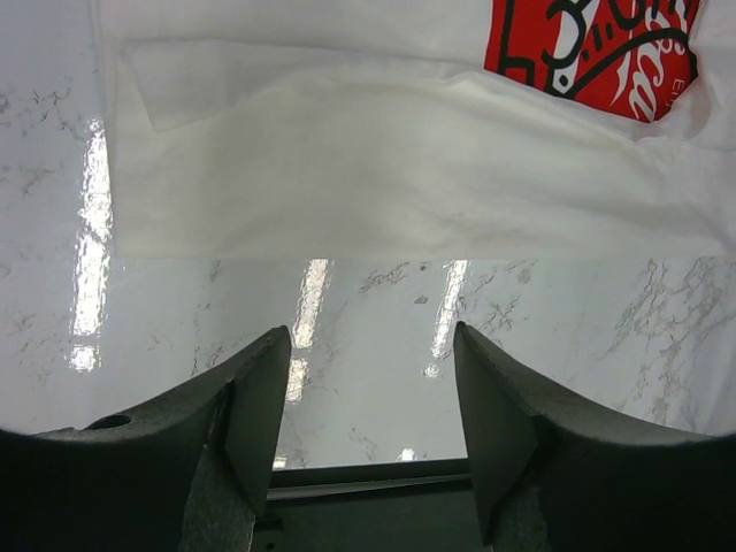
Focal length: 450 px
Suppose two grippers wait at opposite side edges of the image. Which one, left or right, has the longer reach to the red graphic?
left

Which half of the picture (left or right) would you mask so that the red graphic stays visible?
left

